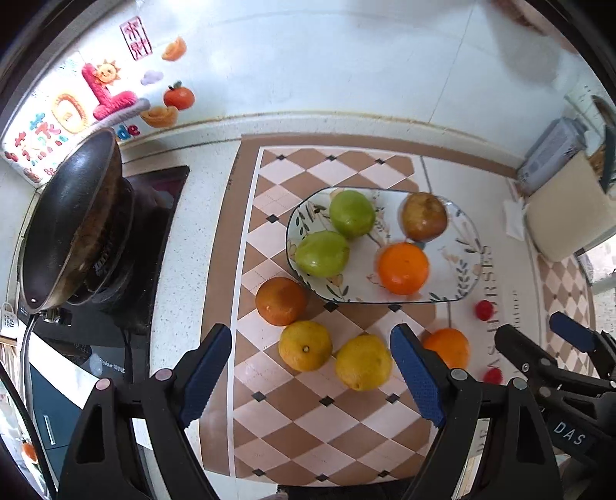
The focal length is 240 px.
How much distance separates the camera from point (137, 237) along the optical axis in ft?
1.049

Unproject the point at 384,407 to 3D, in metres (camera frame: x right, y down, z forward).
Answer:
(0.093, 0.183, 0.243)

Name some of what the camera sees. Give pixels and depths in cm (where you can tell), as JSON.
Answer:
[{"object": "black wok", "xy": [69, 219]}, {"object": "brown-red apple", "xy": [424, 215], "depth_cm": 25.8}, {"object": "orange", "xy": [402, 267], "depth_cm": 24.4}, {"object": "oval floral plate", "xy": [456, 277], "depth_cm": 28.3}]

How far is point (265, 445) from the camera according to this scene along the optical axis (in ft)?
0.748

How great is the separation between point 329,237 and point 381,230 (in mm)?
95

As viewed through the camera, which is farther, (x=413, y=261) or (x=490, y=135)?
(x=490, y=135)

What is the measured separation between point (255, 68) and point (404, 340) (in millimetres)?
382

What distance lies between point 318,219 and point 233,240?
12.2 cm

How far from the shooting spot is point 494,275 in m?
0.293

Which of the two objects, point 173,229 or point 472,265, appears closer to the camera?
point 472,265

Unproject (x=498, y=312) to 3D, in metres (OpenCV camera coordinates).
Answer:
(0.292, 0.080, 0.274)

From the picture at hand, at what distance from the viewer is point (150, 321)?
0.918ft

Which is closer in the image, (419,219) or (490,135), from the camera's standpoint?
(419,219)

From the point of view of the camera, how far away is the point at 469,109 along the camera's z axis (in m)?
0.280

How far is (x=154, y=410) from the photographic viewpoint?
0.052 metres

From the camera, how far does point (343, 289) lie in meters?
0.279

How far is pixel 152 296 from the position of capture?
0.291 meters

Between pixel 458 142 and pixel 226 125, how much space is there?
44.1cm
